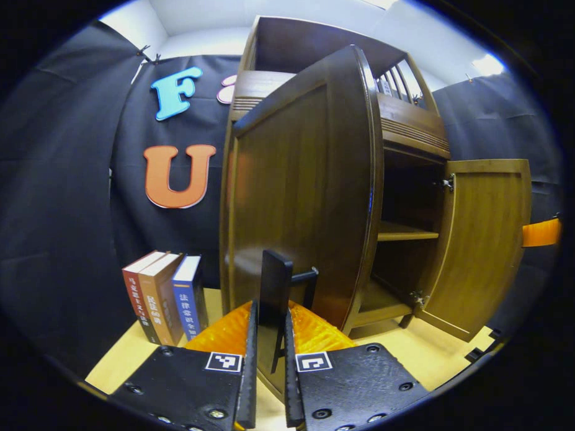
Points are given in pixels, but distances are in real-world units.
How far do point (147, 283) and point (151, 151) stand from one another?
2.139 feet

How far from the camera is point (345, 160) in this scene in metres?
0.140

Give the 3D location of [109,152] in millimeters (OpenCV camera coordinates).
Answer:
(-721, -299, 525)

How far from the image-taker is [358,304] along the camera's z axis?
0.135 m

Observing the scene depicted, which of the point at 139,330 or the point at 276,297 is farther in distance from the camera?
the point at 139,330

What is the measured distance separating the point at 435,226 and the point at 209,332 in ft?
1.839

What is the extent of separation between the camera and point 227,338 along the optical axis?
0.082 m

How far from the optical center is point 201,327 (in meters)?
0.355

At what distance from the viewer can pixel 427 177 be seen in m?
0.459

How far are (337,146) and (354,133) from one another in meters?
0.020

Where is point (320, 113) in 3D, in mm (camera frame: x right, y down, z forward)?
(31, -105, 156)

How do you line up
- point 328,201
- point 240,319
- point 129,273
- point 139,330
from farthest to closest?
point 139,330, point 129,273, point 328,201, point 240,319

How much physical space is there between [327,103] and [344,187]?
0.089 meters

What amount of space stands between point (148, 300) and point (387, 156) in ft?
2.148

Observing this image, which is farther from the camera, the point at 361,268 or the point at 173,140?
the point at 173,140

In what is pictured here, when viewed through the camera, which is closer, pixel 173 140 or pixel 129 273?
pixel 129 273

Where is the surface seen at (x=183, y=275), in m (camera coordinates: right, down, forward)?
(-0.200, 0.134, 0.331)

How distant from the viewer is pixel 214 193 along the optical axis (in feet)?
2.411

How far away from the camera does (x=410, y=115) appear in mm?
348

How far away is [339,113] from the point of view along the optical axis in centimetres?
13.9

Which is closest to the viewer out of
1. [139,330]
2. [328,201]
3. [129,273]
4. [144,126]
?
[328,201]

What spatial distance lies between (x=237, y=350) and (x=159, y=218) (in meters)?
0.800

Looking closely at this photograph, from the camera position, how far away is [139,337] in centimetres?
33.0
